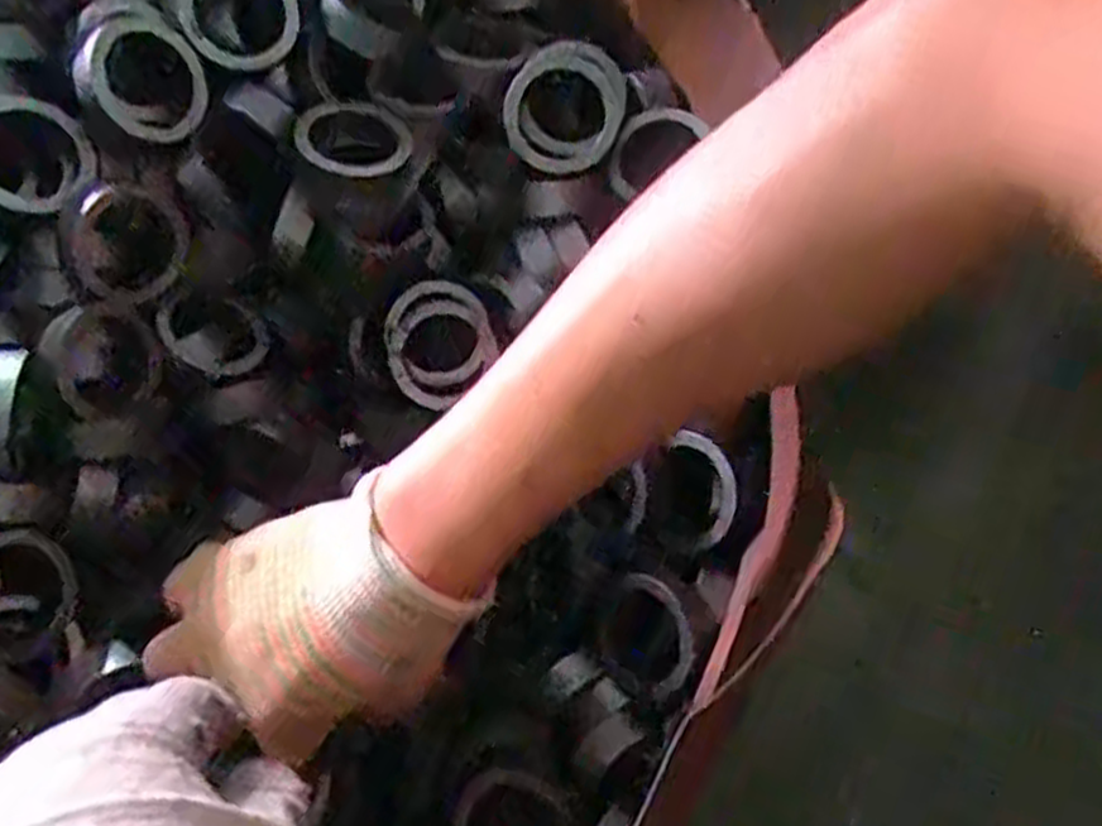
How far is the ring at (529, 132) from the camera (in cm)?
46.0
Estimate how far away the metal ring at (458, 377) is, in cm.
48.8
